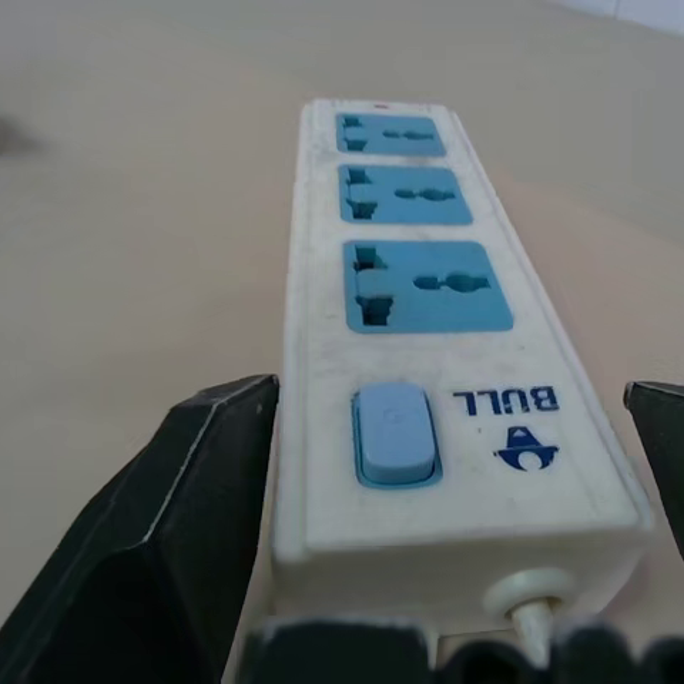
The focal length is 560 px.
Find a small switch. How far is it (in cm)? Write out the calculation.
Position in the image: (391, 435)
Endpoints: (353, 437), (433, 432)
Size in the image = √((433 − 353)² + (437 − 432)²) = 80 px
Actual size ≈ 1.3 cm
Depth = focal length × actual size / size in the image = 560 × 1.3 / 80 = 9.1 cm
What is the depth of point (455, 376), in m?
0.104
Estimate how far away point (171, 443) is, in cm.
7.2
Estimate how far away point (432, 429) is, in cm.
9.4
